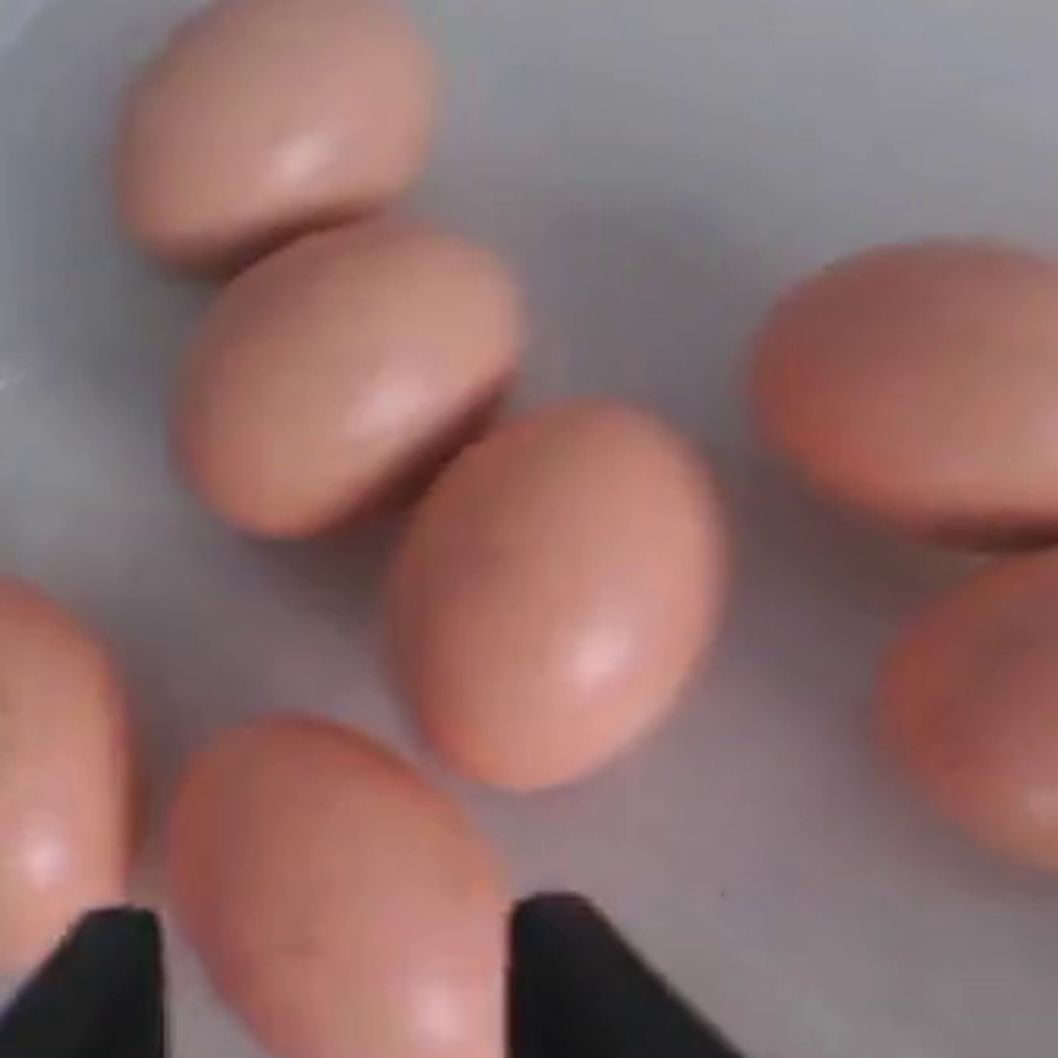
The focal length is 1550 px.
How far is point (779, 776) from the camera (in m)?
0.235
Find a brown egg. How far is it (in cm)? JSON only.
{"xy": [558, 565], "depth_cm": 19.8}
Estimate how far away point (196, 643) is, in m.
0.255
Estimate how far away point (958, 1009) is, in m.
0.224
